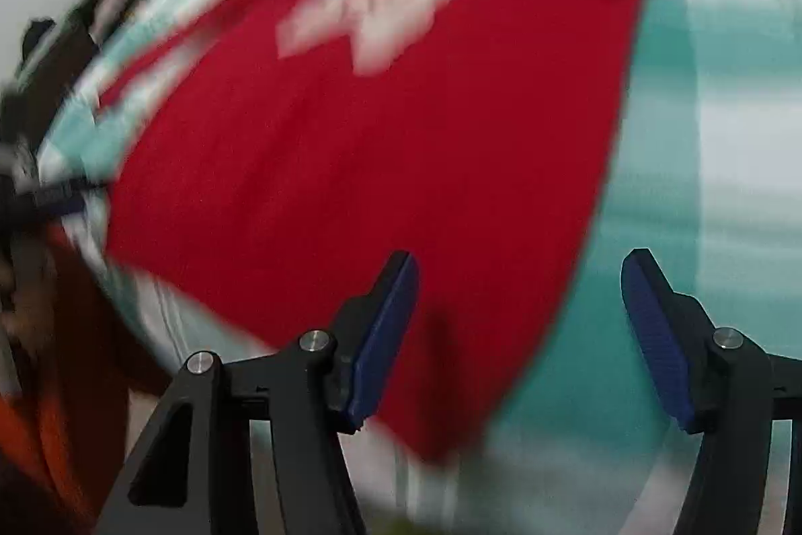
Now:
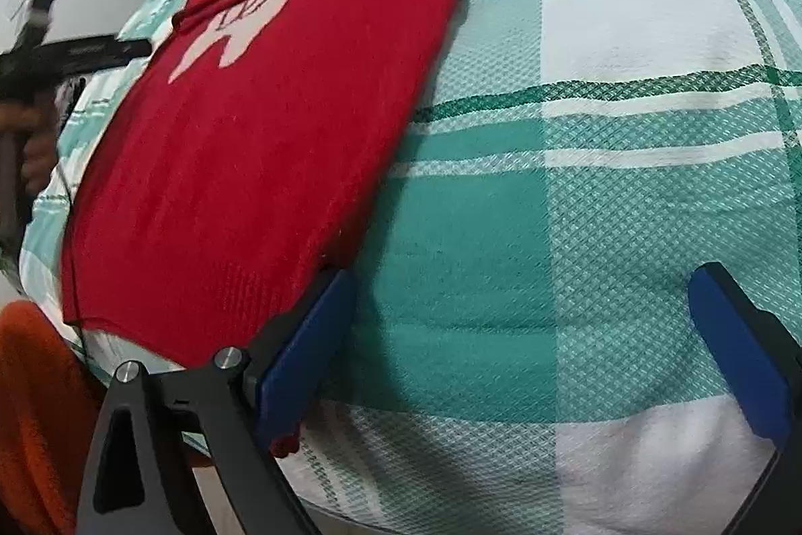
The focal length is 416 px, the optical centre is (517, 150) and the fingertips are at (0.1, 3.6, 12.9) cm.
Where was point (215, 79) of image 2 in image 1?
[346, 79]
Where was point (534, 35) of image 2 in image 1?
[692, 155]
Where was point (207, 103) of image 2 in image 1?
[336, 105]
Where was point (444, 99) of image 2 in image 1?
[613, 202]
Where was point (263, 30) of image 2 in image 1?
[407, 46]
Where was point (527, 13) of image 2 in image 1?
[684, 127]
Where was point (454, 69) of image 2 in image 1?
[624, 174]
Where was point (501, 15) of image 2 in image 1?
[660, 122]
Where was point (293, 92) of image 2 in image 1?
[452, 140]
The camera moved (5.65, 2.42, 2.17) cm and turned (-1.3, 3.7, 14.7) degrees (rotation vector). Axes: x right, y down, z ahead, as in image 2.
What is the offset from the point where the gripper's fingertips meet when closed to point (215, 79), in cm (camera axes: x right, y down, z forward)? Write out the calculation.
Match in image 1: (346, 79)
Lens distortion: too large to triangulate
Depth by eye ≈ 19.3 cm
Right of the camera ≈ -17.7 cm
Down from the camera ≈ -4.2 cm
From the fingertips = (right, down, depth) - fingertips = (-17.7, -4.2, 19.3) - (0.1, 3.6, 12.9) = (-17.8, -7.8, 6.4) cm
Would closing now pinch that exact spot? no
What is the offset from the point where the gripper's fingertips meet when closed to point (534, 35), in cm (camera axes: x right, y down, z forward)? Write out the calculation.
Match in image 1: (692, 155)
Lens distortion: too large to triangulate
Depth by eye ≈ 15.3 cm
Right of the camera ≈ 0.6 cm
Down from the camera ≈ -4.4 cm
From the fingertips = (right, down, depth) - fingertips = (0.6, -4.4, 15.3) - (0.1, 3.6, 12.9) = (0.5, -8.0, 2.4) cm
Would closing now pinch that exact spot? no
